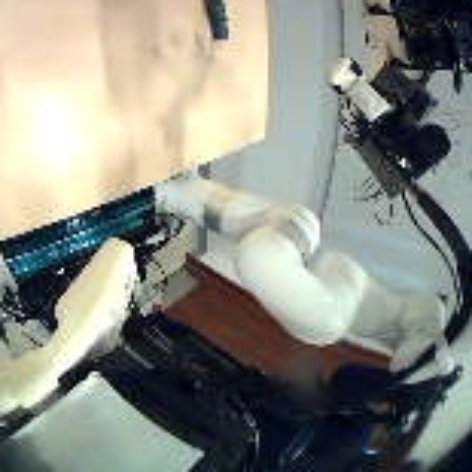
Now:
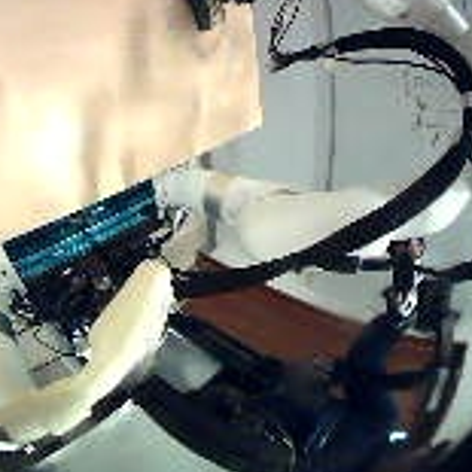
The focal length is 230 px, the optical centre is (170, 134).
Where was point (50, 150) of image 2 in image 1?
[49, 149]
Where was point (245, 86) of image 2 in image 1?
[252, 98]
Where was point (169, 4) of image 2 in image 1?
[183, 8]
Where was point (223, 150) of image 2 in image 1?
[226, 162]
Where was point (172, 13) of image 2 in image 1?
[185, 17]
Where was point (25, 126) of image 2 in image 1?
[26, 122]
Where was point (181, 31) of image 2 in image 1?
[192, 37]
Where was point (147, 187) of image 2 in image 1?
[148, 194]
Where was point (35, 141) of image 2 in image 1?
[34, 138]
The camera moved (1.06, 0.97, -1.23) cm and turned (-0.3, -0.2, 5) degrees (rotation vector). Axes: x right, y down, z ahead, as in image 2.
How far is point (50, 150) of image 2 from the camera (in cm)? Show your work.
In image 1: (49, 149)
Lens distortion: too large to triangulate
Depth by eye: about 30.8 cm
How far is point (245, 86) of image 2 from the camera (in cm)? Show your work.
In image 1: (252, 98)
Lens distortion: small
With the camera's turn undone = (252, 98) rotated by (0.3, 0.2, -5) degrees = (249, 90)
Disparity in x = 249 - 245 = 4 px, too small to triangulate
Depth by eye: about 64.1 cm
